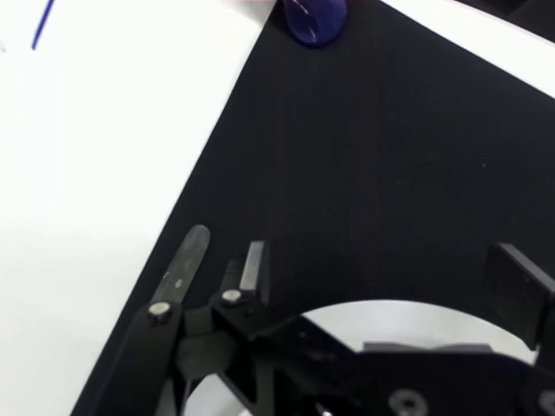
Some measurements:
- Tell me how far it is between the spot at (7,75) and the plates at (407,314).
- 24.2 centimeters
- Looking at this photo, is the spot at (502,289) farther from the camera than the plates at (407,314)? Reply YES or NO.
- NO
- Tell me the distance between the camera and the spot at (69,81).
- 21.5 centimeters
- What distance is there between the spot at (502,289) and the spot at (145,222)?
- 17.4 centimeters
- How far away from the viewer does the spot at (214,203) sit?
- 21.4 centimeters
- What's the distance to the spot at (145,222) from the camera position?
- 21.9 centimeters
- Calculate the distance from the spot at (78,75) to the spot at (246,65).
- 8.9 centimeters
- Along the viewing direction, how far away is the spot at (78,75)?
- 21.4 centimeters
